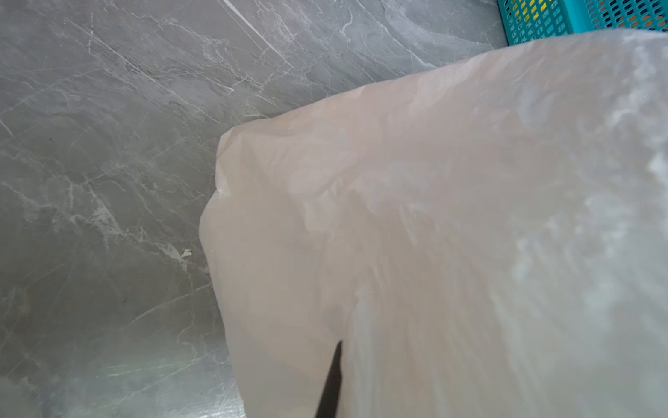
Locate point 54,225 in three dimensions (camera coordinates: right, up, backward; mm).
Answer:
(-214, -11, -238)

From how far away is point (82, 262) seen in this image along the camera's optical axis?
0.780 feet

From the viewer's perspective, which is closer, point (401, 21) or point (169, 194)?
point (169, 194)

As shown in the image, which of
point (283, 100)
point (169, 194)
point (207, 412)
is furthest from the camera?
point (283, 100)

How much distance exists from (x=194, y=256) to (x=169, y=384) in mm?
90

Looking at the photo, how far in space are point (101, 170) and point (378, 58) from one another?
305mm

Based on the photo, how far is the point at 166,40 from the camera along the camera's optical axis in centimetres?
28.9

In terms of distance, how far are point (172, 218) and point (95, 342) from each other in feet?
0.314

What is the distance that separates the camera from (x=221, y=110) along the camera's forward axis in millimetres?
287

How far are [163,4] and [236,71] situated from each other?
9.5 centimetres

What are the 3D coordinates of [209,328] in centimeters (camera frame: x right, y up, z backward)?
(-10.0, -9.0, -24.9)

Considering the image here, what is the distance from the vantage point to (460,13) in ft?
1.329

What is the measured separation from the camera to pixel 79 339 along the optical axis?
0.228 meters

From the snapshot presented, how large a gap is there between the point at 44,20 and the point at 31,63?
43mm

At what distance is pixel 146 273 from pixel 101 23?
0.223 meters

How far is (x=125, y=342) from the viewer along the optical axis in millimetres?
234

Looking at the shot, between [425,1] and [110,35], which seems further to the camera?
[425,1]

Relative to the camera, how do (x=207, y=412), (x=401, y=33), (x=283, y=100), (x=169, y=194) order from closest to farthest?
(x=207, y=412) < (x=169, y=194) < (x=283, y=100) < (x=401, y=33)

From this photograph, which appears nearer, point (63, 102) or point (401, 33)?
point (63, 102)

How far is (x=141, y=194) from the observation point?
256 mm

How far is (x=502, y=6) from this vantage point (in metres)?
0.416

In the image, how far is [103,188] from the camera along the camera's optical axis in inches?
9.87

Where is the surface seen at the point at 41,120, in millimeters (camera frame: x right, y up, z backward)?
(-238, 69, -250)
